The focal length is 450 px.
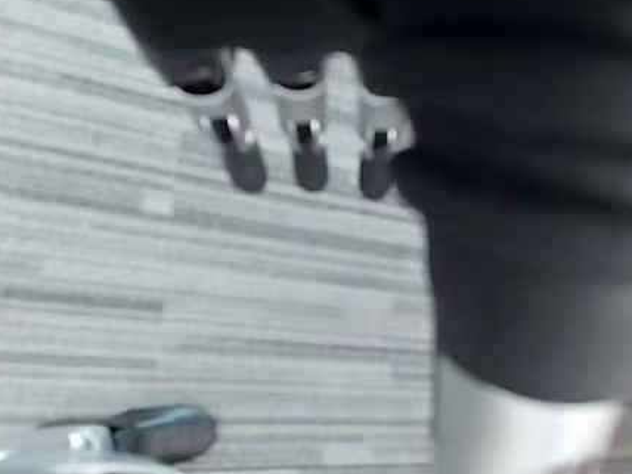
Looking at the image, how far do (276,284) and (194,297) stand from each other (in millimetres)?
109

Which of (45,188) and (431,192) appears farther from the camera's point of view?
(45,188)

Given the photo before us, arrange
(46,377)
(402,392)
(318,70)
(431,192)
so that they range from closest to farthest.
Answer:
(431,192) < (318,70) < (46,377) < (402,392)

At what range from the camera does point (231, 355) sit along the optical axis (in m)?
0.60

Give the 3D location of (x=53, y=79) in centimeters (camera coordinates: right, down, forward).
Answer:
(-33.4, -20.2, 64.7)

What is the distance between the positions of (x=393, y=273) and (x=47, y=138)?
1.610 ft

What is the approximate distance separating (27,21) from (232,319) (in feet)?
1.54

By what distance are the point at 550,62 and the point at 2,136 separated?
27.87 inches

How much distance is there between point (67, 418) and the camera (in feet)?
1.78

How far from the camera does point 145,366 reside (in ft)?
1.89

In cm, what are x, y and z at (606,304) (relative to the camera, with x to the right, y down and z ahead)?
(3.5, 0.8, 4.9)

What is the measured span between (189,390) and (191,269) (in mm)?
157

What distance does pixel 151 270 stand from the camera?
60.8 cm

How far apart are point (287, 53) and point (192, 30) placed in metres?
0.01

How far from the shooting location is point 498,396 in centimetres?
5.6

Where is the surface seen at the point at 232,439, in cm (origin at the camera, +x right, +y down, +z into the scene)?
(-10.7, 26.1, 57.5)

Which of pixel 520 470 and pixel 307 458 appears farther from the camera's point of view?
pixel 307 458

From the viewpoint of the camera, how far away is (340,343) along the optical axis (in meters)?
0.64

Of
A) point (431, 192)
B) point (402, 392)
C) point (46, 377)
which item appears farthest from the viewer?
point (402, 392)

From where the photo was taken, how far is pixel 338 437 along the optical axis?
604mm

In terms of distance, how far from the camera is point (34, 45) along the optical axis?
25.71 inches

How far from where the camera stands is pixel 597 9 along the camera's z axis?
3.8cm
